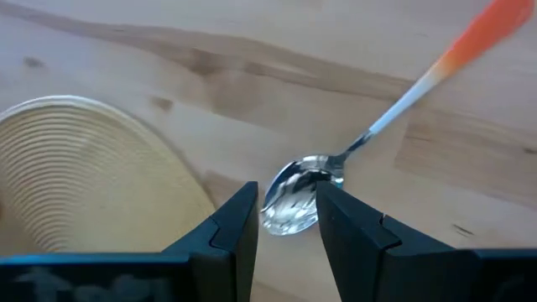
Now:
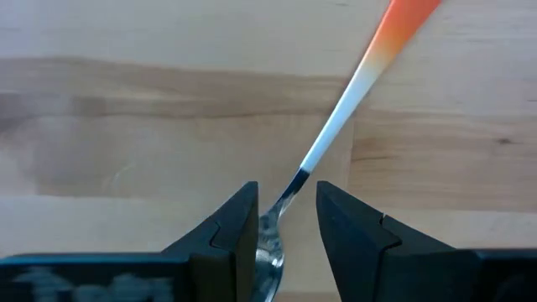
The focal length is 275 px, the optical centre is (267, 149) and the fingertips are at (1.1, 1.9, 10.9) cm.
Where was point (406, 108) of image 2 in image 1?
[454, 110]
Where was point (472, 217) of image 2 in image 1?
[490, 202]
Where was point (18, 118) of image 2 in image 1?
[214, 67]
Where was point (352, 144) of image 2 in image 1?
[408, 126]
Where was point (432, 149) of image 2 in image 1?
[469, 144]
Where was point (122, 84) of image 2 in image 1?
[275, 59]
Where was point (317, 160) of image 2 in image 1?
[379, 129]
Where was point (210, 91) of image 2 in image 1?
[324, 73]
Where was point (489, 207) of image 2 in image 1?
[506, 198]
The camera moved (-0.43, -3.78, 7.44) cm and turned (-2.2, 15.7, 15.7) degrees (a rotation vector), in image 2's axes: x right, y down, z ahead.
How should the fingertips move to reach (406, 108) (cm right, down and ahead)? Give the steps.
In image 1: (454, 110)
Lens distortion: small
Without the rotation = (454, 110) rotated by (2.2, -15.7, -15.7) degrees = (345, 71)
Disparity in x = 345 − 406 = -61 px
Pixels from centre = 345 − 267 = 78 px
Depth = (focal length × move right − pixels from centre × move ahead) ÷ disparity = (275 × (-0.43) − 78 × 7.44) ÷ (-61) = (-118.25 − 580.32) ÷ (-61) = -698.57 ÷ (-61) = 11.5 cm
Right of the camera = (x − centre x) × depth ÷ focal length = (406 − 267) × 11.5 ÷ 275 = 5.8 cm
Down from the camera = (y − centre y) × depth ÷ focal length = (108 − 149) × 11.5 ÷ 275 = -1.7 cm
From the fingertips = (right, down, depth) − fingertips = (5.8, -1.7, 11.5) − (1.1, 1.9, 10.9) = (4.7, -3.6, 0.6) cm
Between the fingers? no
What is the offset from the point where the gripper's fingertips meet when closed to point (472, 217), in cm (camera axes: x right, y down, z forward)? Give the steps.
In image 1: (490, 202)
Lens distortion: small
Without the rotation = (490, 202) rotated by (2.2, -15.7, -15.7) degrees = (389, 141)
Disparity in x = 389 − 472 = -83 px
Pixels from centre = 389 − 267 = 122 px
Depth = (focal length × move right − pixels from centre × move ahead) ÷ disparity = (275 × (-0.43) − 122 × 7.44) ÷ (-83) = (-118.25 − 907.68) ÷ (-83) = -1025.93 ÷ (-83) = 12.4 cm
Right of the camera ≈ 9.4 cm
Down from the camera ≈ 3.2 cm
From the fingertips = (right, down, depth) − fingertips = (9.4, 3.2, 12.4) − (1.1, 1.9, 10.9) = (8.3, 1.3, 1.5) cm
Between the fingers? no
